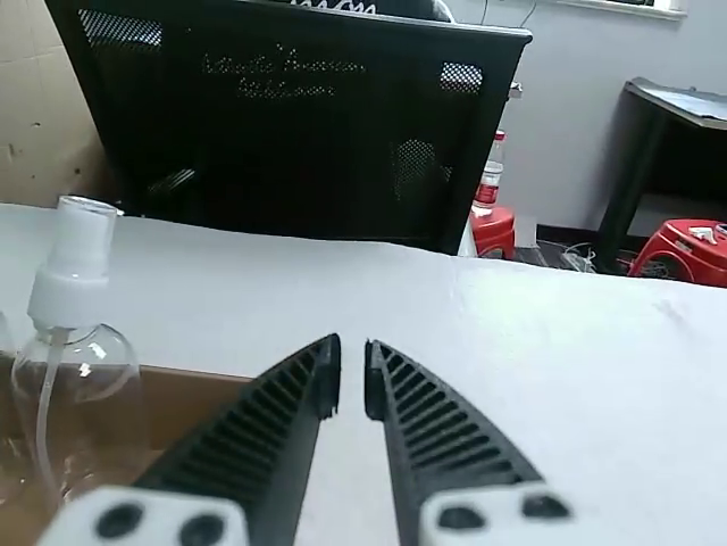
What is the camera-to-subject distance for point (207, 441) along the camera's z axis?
0.093 meters

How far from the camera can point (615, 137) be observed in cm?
204.6

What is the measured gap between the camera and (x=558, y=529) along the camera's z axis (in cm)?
7.0

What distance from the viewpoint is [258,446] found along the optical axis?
0.306 ft

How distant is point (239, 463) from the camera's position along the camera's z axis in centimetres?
8.8

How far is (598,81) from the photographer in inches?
76.63

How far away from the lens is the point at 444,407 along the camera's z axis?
0.341 ft

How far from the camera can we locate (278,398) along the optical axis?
4.28 inches
